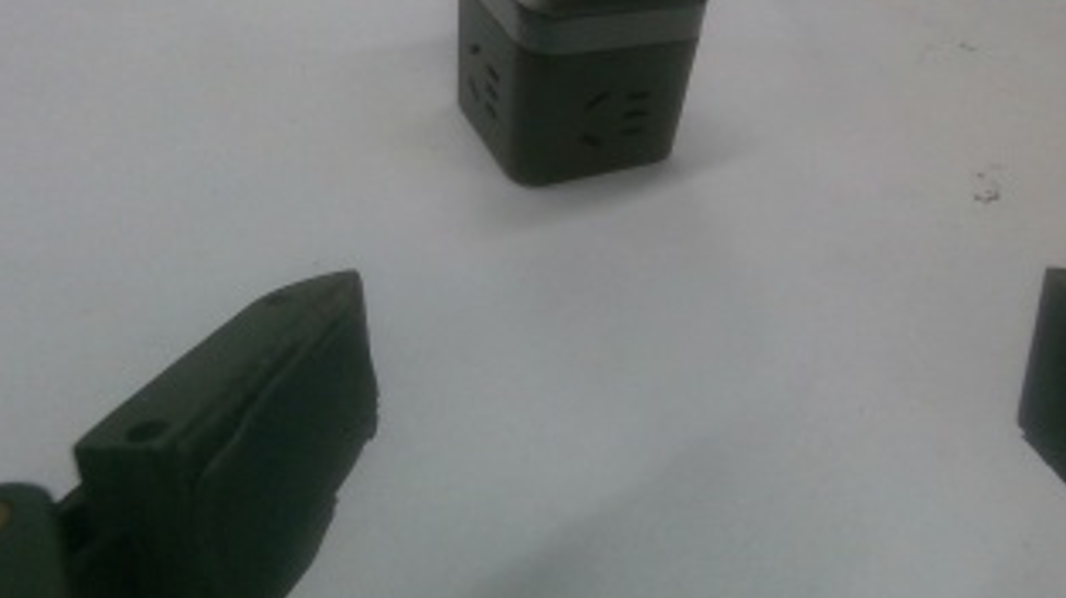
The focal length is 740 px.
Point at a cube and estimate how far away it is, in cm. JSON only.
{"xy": [578, 49], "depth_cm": 19.9}
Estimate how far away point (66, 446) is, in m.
0.144
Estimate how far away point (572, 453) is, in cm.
16.2
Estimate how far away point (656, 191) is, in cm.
23.5
